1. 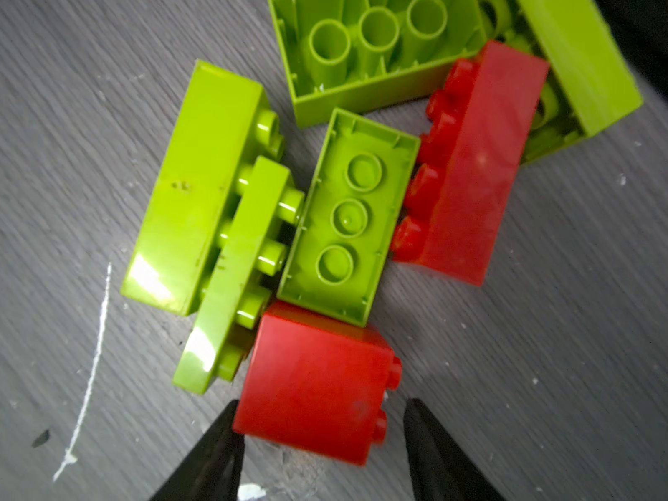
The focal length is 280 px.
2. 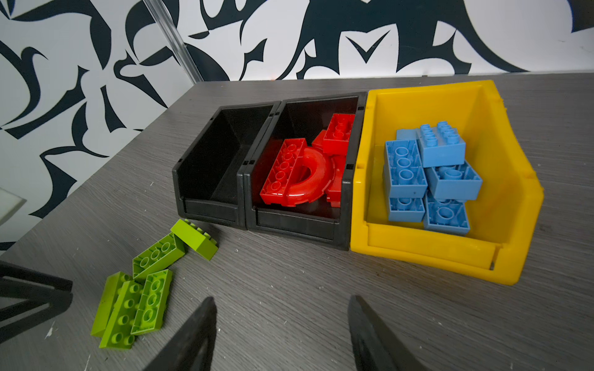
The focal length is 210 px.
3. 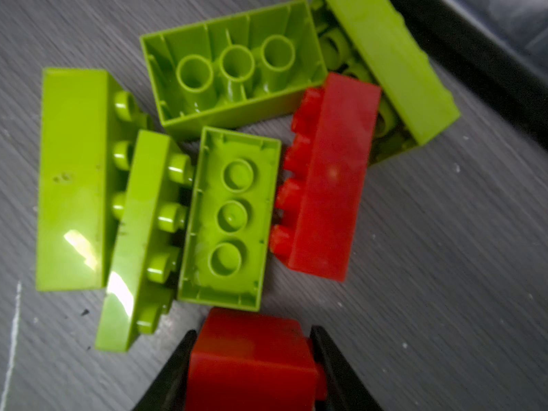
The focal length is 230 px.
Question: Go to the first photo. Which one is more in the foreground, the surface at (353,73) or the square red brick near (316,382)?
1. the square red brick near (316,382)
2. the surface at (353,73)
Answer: 1.

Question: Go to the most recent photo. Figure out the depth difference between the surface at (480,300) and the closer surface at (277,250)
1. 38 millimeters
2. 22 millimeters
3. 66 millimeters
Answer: 1.

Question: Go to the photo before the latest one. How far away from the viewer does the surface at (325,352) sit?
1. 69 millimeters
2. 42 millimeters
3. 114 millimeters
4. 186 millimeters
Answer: 4.

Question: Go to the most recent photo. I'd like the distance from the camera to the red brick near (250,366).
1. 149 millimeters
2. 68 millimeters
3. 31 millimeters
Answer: 2.

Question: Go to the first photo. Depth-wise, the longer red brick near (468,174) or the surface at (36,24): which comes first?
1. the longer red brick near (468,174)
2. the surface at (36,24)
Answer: 1.

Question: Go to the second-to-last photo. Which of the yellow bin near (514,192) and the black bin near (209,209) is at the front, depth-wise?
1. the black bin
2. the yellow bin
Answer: 2.

